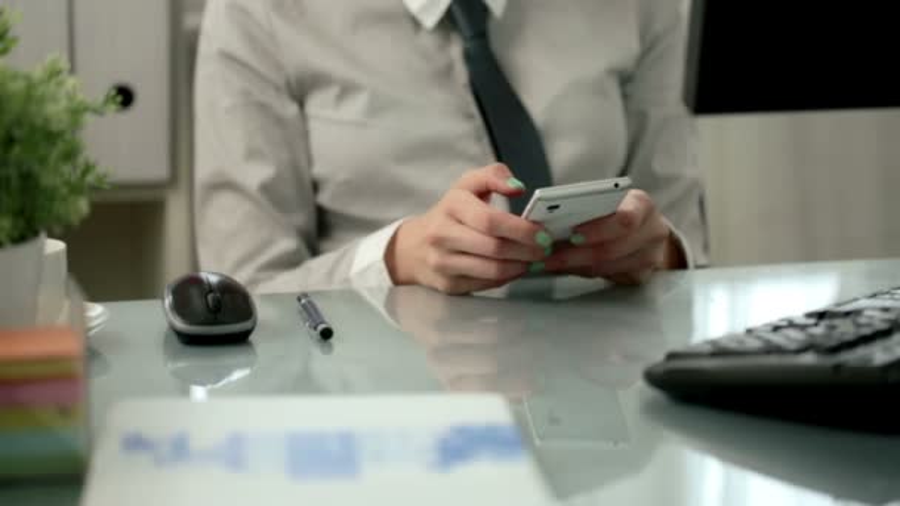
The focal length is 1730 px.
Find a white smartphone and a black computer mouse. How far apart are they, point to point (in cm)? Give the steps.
White smartphone: at (575, 204), depth ≈ 136.7 cm
Black computer mouse: at (209, 309), depth ≈ 125.6 cm
Offset in the image plane ≈ 28.4 cm
Depth offset = 136.7 - 125.6 = 11.1 cm
Total distance = √(offset in the image plane² + depth offset²) = √(28.4² + 11.1²) = 30.5 cm
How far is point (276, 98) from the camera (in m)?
1.825
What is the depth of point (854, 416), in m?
1.033
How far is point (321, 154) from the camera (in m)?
1.814
